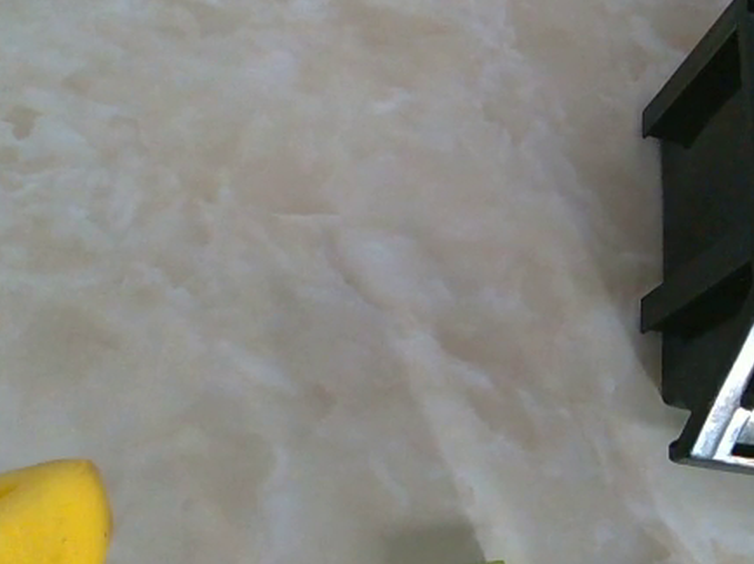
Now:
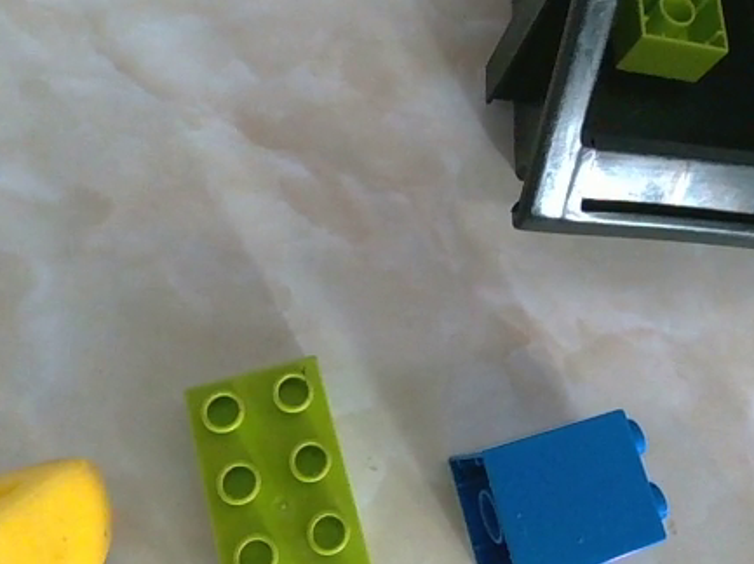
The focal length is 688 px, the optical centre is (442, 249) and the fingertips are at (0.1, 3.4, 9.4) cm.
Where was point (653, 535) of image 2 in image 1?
out of view
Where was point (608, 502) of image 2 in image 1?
out of view
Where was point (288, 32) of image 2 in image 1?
[478, 256]
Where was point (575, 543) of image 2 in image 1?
out of view
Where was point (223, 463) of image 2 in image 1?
out of view
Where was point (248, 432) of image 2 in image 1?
out of view
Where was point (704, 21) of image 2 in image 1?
out of view
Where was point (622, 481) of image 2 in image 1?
out of view
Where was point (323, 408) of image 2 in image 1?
out of view
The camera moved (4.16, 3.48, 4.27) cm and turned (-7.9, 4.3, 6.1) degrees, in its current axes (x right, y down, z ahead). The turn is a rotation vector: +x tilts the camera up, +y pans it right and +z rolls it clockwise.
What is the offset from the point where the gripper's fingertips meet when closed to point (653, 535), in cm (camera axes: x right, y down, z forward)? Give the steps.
Match in image 1: out of view, so can't triangulate
Estimated depth: about 15.8 cm
Right of the camera = (x - centre x) * depth / focal length = (653 - 442) * 15.8 / 688 = 4.8 cm
Down from the camera = (y - centre y) * depth / focal length = (535 - 249) * 15.8 / 688 = 6.6 cm
Offset = (right, down, depth) - fingertips = (4.8, 6.6, 15.8) - (0.1, 3.4, 9.4) = (4.7, 3.2, 6.4) cm
Would the fingertips close on that exact spot? no
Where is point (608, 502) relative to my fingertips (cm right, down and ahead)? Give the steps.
Match in image 1: out of view, so can't triangulate
Estimated depth: about 15.9 cm
Right of the camera = (x - centre x) * depth / focal length = (608 - 442) * 15.9 / 688 = 3.8 cm
Down from the camera = (y - centre y) * depth / focal length = (502 - 249) * 15.9 / 688 = 5.8 cm
Offset = (right, down, depth) - fingertips = (3.8, 5.8, 15.9) - (0.1, 3.4, 9.4) = (3.7, 2.4, 6.5) cm
Would the fingertips close on that exact spot? no
